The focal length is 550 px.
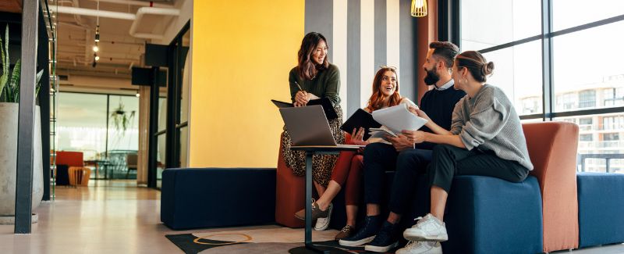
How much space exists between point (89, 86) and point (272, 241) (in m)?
13.2

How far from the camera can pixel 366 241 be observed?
3076 mm

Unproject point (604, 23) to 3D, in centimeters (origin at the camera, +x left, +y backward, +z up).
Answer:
(-276, -519, 98)

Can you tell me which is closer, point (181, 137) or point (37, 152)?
point (37, 152)

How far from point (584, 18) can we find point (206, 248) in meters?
4.38

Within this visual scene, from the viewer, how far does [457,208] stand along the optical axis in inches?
106

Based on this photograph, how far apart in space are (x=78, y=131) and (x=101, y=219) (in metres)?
12.3

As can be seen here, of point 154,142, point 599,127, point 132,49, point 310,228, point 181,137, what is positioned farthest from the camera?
point 132,49

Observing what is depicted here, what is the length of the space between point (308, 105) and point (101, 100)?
14160 millimetres

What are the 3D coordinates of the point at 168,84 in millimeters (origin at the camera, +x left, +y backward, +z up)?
(2219, -8523, 653)

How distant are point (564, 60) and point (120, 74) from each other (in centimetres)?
1198

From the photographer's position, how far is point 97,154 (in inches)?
620

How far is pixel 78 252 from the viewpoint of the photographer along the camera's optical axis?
2.86m

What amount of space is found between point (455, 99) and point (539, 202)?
72cm

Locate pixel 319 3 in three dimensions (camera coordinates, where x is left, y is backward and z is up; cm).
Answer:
(-9, -656, 147)

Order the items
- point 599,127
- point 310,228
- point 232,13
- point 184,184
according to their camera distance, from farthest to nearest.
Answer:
1. point 232,13
2. point 599,127
3. point 184,184
4. point 310,228

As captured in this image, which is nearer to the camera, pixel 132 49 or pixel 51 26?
pixel 51 26

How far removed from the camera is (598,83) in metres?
5.26

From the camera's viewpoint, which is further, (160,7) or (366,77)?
(160,7)

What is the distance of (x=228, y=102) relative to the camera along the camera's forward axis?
634cm

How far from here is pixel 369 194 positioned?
311cm

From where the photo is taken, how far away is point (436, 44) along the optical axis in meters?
3.25

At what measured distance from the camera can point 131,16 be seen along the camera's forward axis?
8.41m
